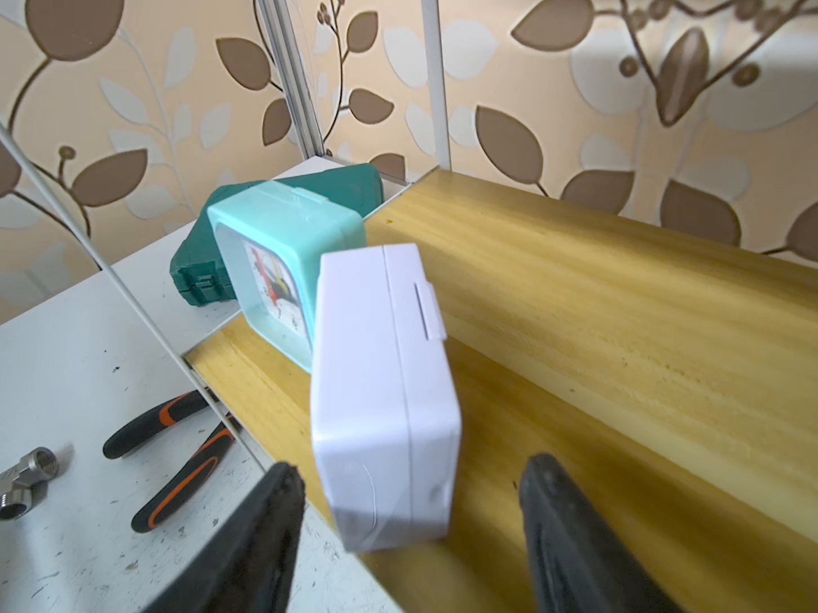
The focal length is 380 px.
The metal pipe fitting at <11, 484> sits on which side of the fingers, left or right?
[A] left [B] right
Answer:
A
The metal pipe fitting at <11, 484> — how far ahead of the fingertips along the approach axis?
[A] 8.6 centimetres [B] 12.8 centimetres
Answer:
B
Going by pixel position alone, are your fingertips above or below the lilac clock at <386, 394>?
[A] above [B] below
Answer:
B
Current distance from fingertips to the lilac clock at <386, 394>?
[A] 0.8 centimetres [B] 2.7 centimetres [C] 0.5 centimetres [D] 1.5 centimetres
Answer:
B
